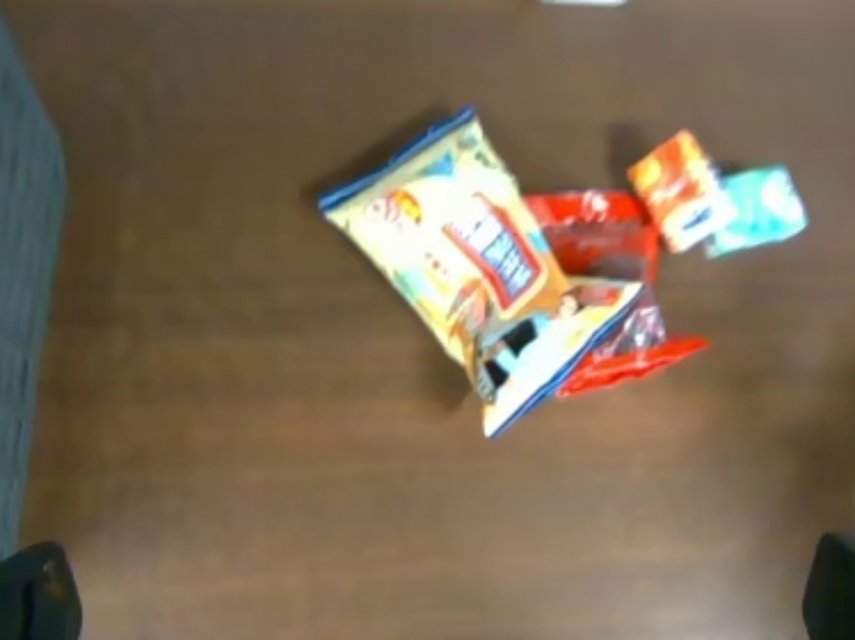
The fingertips would come level with the packet seen at [433, 213] after a forward move of 17 inches.
